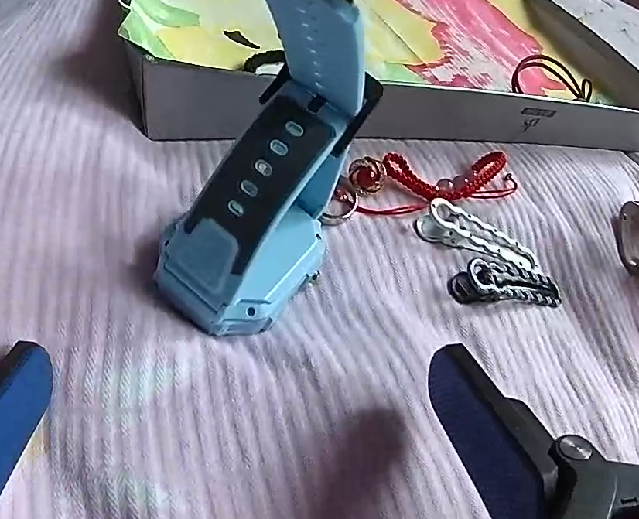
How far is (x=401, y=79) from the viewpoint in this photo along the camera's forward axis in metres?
0.25

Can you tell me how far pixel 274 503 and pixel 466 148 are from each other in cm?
17.5

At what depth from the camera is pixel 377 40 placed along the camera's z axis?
0.906 ft

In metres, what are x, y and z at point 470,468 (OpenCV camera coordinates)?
(0.034, 0.046, 0.094)

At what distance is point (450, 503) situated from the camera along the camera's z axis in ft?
0.34

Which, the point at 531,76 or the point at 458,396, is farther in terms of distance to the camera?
the point at 531,76

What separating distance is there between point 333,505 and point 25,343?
0.255ft

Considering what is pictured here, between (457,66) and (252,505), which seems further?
(457,66)

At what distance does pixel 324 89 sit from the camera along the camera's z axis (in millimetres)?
106

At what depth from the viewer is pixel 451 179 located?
0.20 meters

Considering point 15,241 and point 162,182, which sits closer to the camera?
point 15,241

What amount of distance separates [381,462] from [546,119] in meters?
0.19

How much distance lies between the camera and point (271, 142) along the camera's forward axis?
0.360 feet

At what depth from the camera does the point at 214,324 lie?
118 mm

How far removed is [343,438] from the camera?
0.11 meters

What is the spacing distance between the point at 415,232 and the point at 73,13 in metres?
0.21

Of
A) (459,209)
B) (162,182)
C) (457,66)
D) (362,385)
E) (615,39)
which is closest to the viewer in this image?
(362,385)

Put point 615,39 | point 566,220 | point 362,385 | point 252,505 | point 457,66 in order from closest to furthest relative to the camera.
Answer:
point 252,505, point 362,385, point 566,220, point 457,66, point 615,39

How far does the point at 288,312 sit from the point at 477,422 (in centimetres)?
6.3

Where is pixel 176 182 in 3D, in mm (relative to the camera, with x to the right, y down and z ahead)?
(-49, -26, 158)

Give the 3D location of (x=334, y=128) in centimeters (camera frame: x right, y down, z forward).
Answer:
(0.4, -3.0, 10.8)

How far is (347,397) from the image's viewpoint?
12.0 cm

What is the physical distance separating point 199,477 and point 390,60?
0.24m
